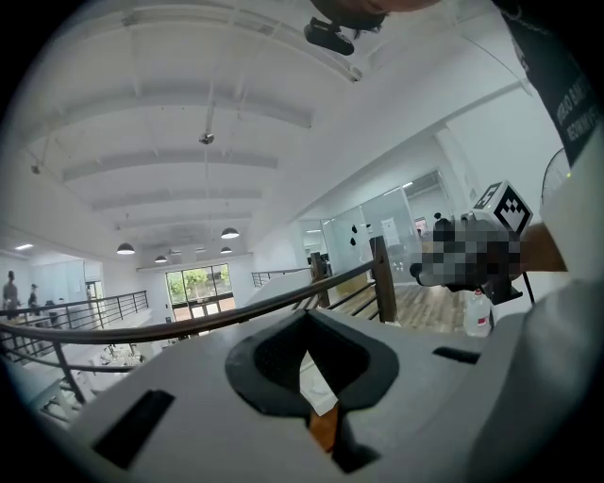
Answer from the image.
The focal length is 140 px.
[INFO] depth gap the surface at <360, 219> vs the surface at <358, 158>: 2.34 metres
[INFO] farther from camera (the surface at <206, 218> vs the surface at <288, 135>): the surface at <206, 218>
[INFO] camera-to-surface at <402, 177> distance: 2.64 metres
[INFO] lens-to-surface at <224, 263> distance: 6.23 metres
